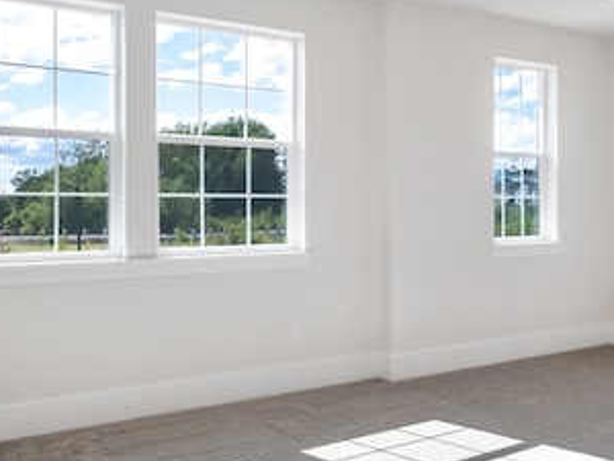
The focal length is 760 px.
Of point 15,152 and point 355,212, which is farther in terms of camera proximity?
point 355,212

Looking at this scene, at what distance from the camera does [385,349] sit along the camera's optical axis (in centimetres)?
559

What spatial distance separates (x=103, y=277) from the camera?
176 inches

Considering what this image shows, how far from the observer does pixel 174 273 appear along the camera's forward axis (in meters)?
4.70

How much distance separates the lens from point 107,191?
15.1 feet

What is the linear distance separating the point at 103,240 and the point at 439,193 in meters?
2.53

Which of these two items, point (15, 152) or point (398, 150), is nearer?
point (15, 152)

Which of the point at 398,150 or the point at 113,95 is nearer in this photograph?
the point at 113,95

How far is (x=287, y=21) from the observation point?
516cm

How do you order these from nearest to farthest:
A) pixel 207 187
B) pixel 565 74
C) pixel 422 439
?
pixel 422 439 < pixel 207 187 < pixel 565 74

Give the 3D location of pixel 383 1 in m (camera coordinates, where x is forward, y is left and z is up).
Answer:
(5.53, -0.57, 1.69)

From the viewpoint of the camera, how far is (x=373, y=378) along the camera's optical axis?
5573mm

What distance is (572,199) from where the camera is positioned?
259 inches

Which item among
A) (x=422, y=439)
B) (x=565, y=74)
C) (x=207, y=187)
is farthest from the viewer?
(x=565, y=74)

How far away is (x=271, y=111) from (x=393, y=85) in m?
0.95

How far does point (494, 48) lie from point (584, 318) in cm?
254

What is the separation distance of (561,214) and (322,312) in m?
2.52

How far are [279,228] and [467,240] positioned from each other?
5.24ft

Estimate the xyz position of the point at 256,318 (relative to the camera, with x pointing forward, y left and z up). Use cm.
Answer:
(506, 33, -58)

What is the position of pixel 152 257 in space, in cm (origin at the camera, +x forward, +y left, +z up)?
(466, 94, -16)

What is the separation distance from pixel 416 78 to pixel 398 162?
662mm

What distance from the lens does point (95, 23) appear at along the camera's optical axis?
458cm

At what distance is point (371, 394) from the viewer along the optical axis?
202 inches
